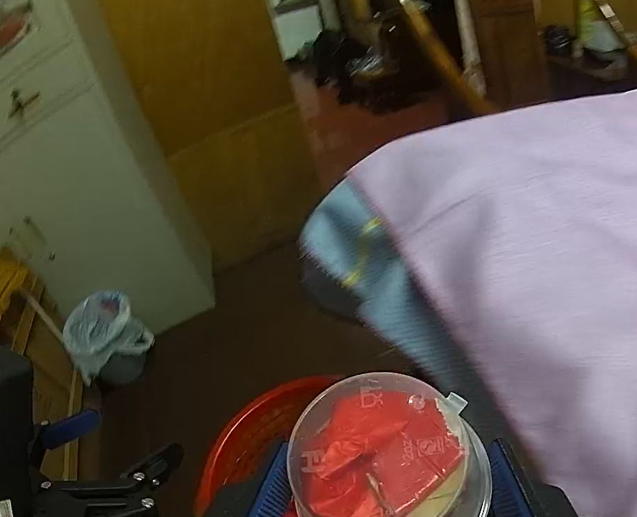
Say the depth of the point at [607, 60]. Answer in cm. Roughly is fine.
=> 144 cm.
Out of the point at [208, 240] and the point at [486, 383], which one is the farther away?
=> The point at [208, 240].
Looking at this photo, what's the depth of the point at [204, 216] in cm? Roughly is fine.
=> 166 cm.
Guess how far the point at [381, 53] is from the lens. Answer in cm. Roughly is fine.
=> 311 cm.
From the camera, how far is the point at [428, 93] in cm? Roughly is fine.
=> 310 cm.
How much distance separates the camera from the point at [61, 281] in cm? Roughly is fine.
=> 122 cm.
